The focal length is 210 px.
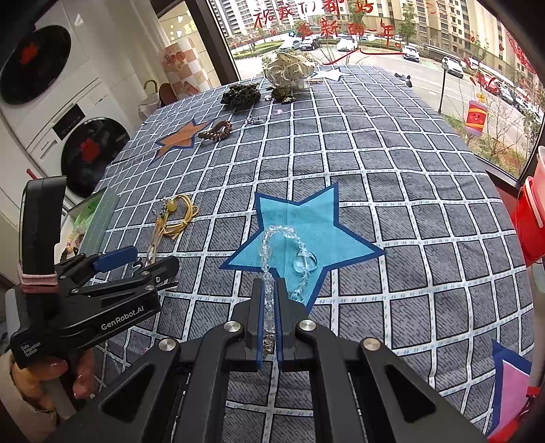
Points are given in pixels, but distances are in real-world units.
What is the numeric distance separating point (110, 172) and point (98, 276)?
328mm

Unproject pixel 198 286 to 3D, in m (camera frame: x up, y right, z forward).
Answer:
(-0.048, -0.061, 0.177)

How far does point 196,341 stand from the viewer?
0.071 m

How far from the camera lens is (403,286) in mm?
131

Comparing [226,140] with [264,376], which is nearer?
[264,376]

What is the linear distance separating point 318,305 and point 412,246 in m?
0.093

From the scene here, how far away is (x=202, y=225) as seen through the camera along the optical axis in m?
0.215

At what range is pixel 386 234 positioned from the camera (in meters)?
0.156

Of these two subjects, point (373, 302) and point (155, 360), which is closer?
point (155, 360)

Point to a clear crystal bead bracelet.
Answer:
(272, 244)

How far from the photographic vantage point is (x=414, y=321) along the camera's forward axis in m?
0.114

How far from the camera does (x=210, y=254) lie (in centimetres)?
19.3

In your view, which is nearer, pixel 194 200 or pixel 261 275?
pixel 261 275

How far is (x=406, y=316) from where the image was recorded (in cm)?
11.8

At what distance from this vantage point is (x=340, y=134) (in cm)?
24.4

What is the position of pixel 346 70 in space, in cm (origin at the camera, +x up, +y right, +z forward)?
(43.2, 21.3, 40.0)

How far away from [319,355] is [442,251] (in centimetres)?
15.3

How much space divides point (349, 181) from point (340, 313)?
130 mm
